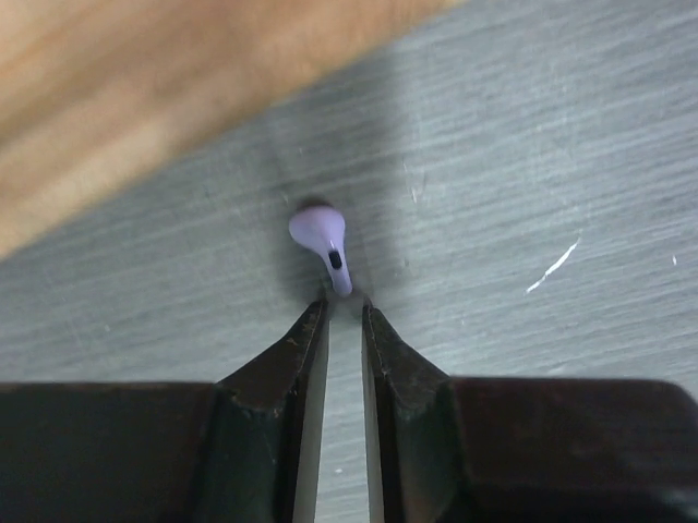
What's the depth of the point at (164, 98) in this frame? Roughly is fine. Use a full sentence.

The z-distance from the camera to the point at (164, 98) is 3 inches.

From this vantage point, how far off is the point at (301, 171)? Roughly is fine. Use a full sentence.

In camera coordinates, the point at (301, 171) has a depth of 5 inches.

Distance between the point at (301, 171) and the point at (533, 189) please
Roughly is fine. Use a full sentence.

The point at (301, 171) and the point at (533, 189) sit about 3 inches from each other.

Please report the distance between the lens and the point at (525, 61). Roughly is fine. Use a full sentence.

In camera coordinates, the point at (525, 61) has a depth of 4 inches.

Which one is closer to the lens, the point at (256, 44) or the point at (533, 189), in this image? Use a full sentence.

Of the point at (256, 44) and the point at (533, 189), the one in front from the camera's view is the point at (256, 44).

